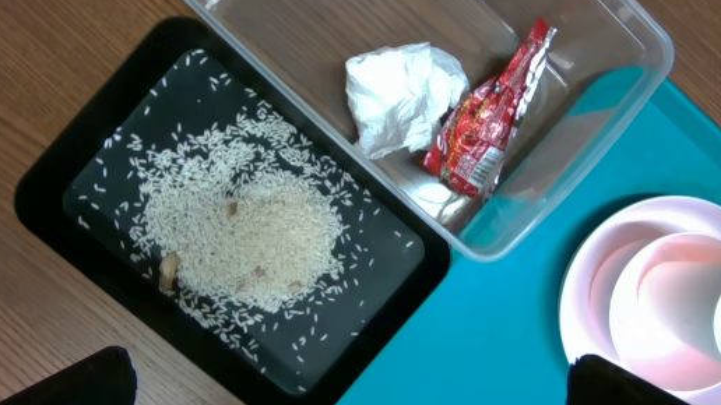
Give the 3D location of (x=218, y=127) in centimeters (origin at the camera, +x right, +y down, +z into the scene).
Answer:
(-11.0, -5.8, 35.2)

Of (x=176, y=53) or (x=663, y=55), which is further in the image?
(x=176, y=53)

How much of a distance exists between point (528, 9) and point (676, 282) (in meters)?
0.225

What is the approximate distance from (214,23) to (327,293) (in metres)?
0.212

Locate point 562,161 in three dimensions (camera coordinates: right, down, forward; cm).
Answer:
(13.3, -2.7, 30.1)

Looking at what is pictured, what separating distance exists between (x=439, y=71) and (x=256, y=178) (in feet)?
0.519

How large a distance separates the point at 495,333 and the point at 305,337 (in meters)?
0.156

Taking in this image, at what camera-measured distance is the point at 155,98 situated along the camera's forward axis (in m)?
0.348

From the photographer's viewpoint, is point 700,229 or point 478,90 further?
point 700,229

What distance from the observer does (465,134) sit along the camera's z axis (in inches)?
12.80

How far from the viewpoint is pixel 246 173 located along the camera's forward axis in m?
0.354

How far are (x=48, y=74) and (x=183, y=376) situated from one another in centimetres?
25.8

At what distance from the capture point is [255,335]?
1.176ft

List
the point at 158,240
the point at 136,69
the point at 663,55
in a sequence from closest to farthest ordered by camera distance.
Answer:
1. the point at 663,55
2. the point at 136,69
3. the point at 158,240

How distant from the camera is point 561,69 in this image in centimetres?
35.8

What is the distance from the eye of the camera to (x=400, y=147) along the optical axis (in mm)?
337

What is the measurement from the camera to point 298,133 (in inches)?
14.08

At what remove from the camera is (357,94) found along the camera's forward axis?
0.320 meters

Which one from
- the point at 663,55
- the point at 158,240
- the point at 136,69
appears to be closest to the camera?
the point at 663,55

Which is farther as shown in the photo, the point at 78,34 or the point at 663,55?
the point at 78,34

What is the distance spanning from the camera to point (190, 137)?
351 millimetres

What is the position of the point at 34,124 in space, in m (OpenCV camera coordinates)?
(-0.252, -0.060, 0.345)

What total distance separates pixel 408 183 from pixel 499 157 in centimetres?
7.4
